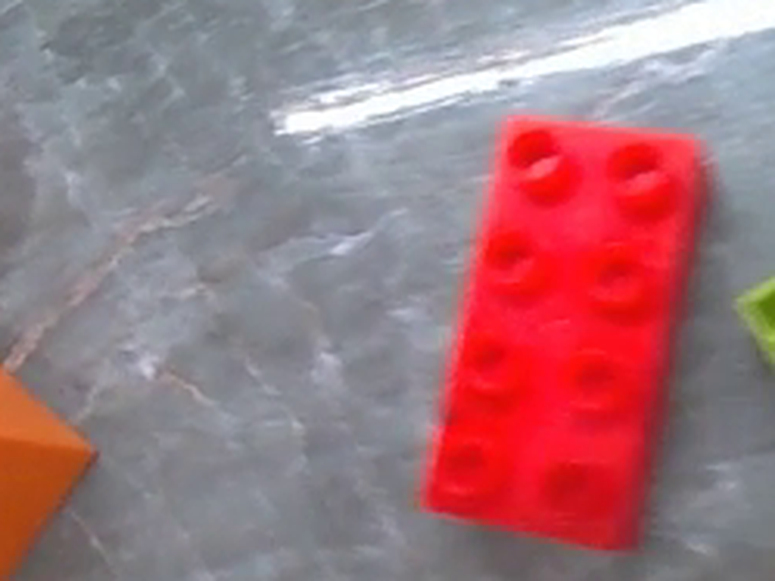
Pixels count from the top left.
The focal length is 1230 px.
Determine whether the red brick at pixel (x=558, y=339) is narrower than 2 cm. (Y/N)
N
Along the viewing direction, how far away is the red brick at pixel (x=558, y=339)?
18.5 cm
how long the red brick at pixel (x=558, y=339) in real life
6.3 cm
